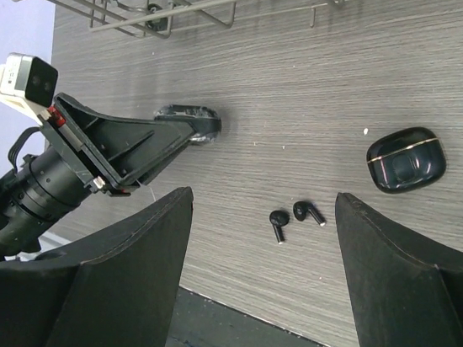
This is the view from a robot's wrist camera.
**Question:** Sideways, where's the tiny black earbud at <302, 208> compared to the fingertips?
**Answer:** right by 0.032 m

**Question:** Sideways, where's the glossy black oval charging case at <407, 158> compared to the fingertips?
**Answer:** right by 0.101 m

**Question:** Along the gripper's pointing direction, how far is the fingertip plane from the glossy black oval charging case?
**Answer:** about 0.071 m

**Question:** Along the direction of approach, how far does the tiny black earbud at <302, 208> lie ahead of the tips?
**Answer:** about 0.074 m

